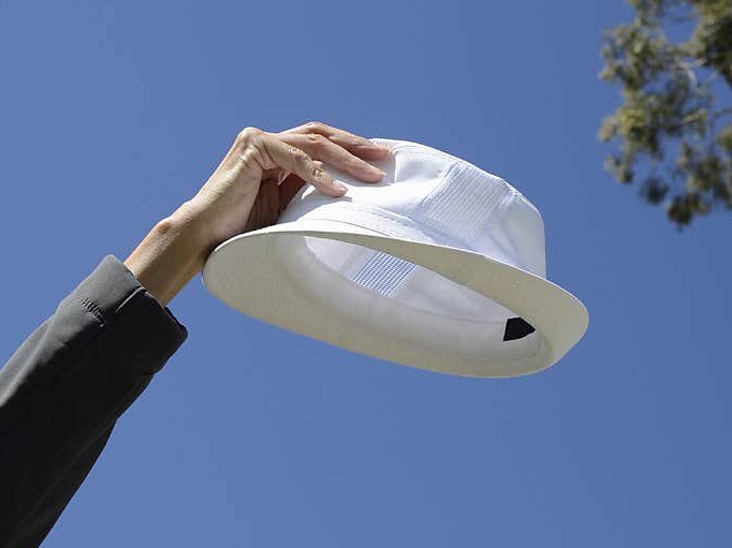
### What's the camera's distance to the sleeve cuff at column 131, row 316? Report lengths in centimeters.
Roughly 112.1 cm from the viewpoint.

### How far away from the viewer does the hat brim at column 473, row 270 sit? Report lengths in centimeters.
Roughly 119.5 cm from the viewpoint.

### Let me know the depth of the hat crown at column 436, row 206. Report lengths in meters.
I'd estimate 1.224 m.

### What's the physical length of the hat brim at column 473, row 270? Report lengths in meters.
About 0.288 m, I think.

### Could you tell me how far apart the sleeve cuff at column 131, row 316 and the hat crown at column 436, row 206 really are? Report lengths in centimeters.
Straight line: 23.8 cm.

